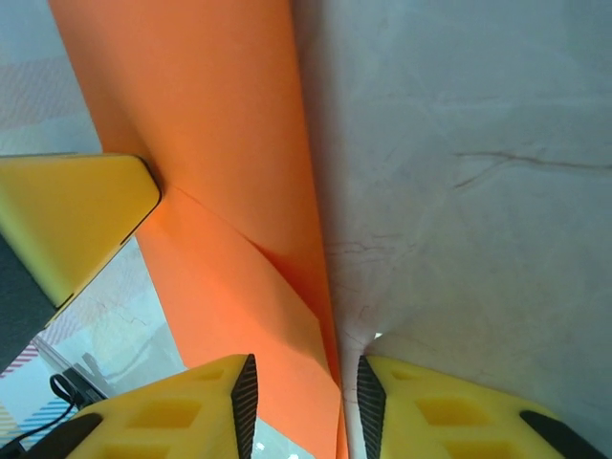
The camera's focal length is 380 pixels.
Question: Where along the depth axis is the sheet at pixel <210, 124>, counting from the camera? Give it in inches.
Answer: Looks like 3.3 in.

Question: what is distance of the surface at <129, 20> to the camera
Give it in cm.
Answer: That's 8.6 cm.

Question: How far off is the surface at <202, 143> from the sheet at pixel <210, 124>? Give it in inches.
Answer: Roughly 0.3 in in a straight line.

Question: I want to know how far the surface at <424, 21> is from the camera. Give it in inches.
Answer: The depth is 2.0 in.

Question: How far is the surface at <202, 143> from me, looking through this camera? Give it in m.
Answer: Around 0.090 m.

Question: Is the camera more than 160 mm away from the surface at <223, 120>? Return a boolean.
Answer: false

